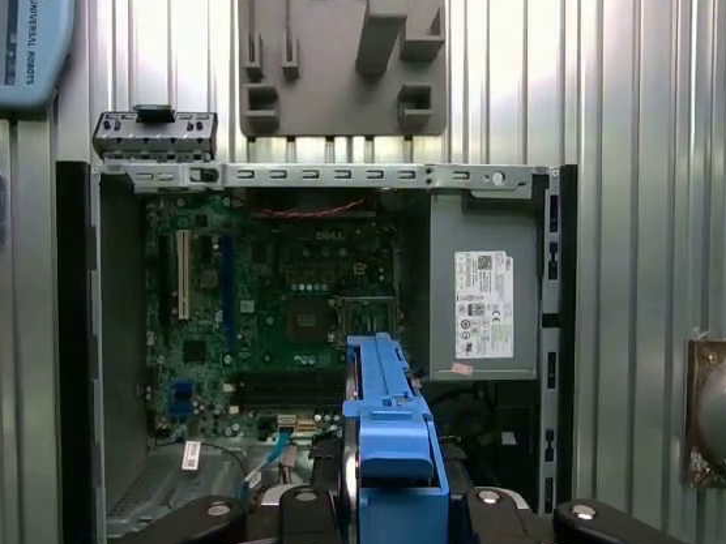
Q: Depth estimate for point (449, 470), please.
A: 0.132 metres.
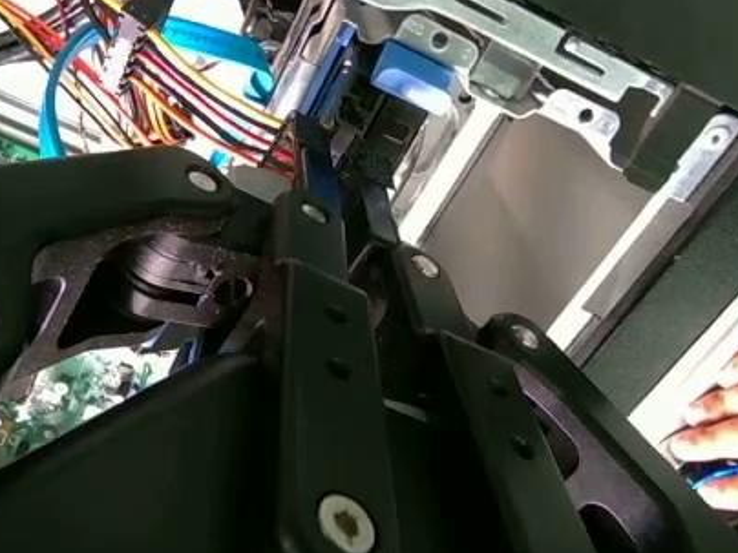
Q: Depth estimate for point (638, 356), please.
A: 0.171 metres.
